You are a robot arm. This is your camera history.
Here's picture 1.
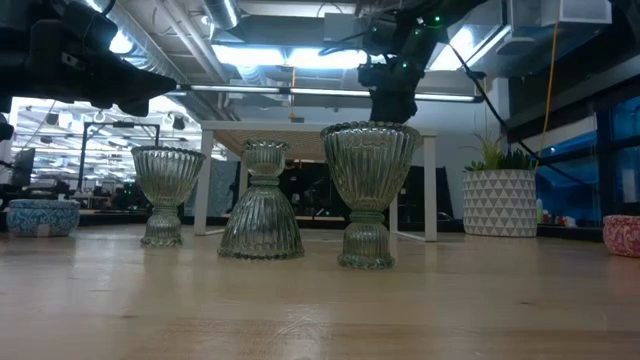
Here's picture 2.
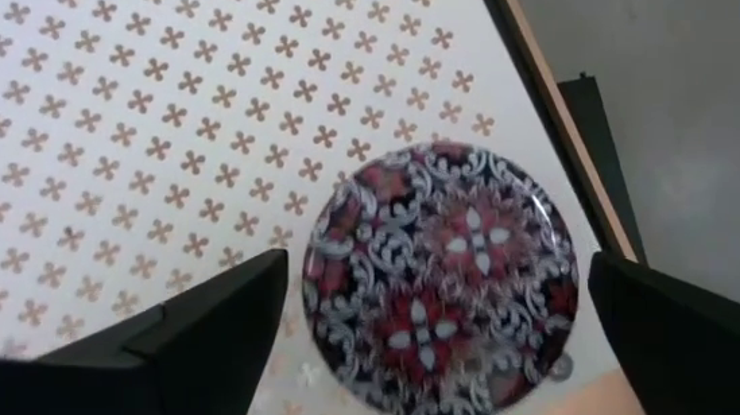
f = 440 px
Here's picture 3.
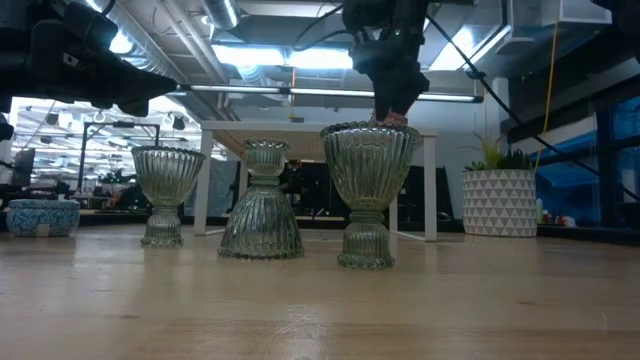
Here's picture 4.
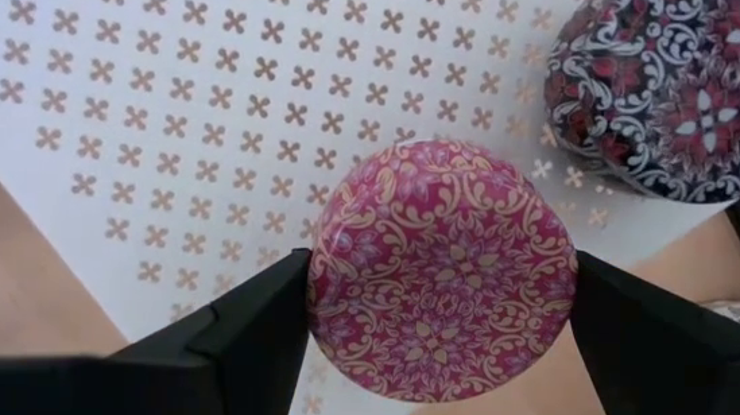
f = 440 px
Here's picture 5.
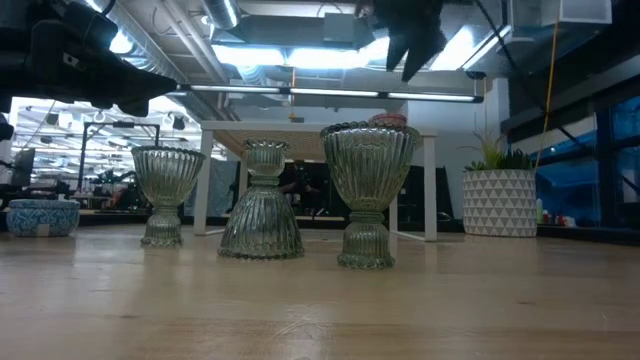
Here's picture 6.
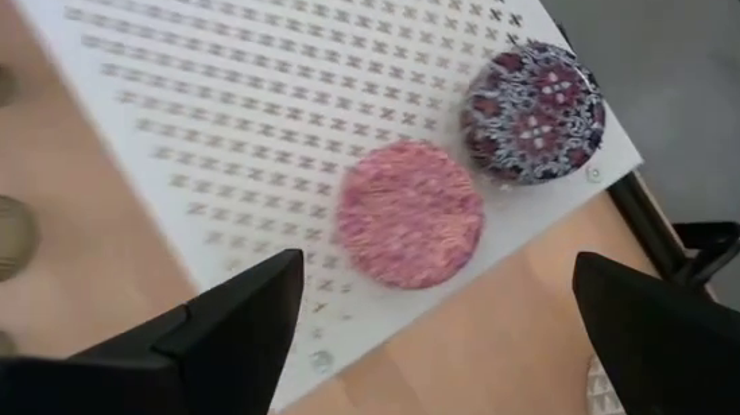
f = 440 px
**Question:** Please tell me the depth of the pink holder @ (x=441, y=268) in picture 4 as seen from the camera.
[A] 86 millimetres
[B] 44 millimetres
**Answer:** A

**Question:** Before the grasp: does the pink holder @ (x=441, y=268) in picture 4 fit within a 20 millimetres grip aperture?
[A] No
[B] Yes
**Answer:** A

